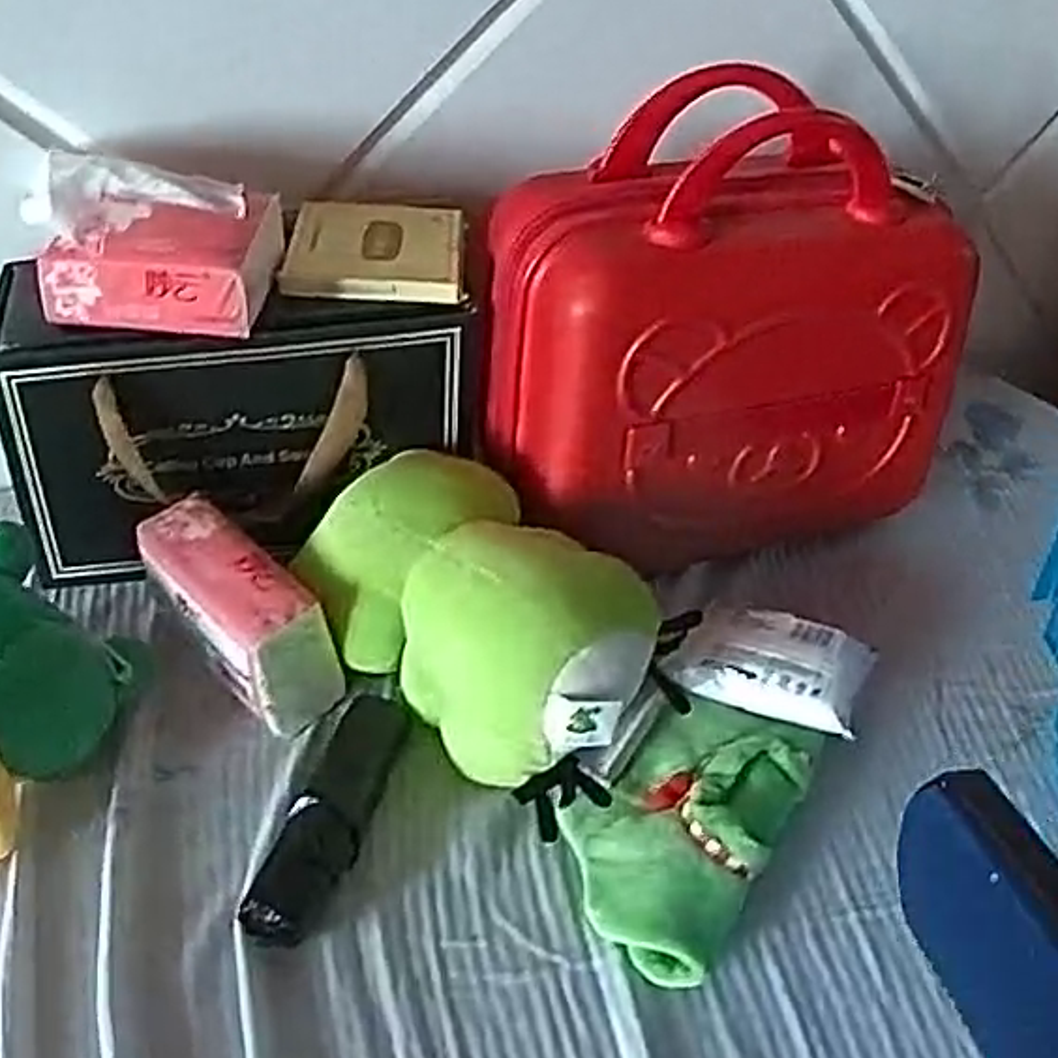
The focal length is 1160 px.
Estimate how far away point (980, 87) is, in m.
0.814
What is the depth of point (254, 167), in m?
0.716
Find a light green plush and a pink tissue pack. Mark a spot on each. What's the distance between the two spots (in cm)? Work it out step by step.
Light green plush: pixel (484, 618), depth ≈ 56.3 cm
Pink tissue pack: pixel (241, 608), depth ≈ 58.8 cm
Difference in the image plane ≈ 12.4 cm
Depth difference = 58.8 − 56.3 = 2.5 cm
Distance = √(difference in the image plane² + depth difference²) = √(12.4² + 2.5²) = 12.6 cm
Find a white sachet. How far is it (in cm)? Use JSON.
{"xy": [766, 665], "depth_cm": 60.5}
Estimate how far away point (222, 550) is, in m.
0.616
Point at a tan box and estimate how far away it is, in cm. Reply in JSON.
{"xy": [376, 252], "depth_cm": 66.7}
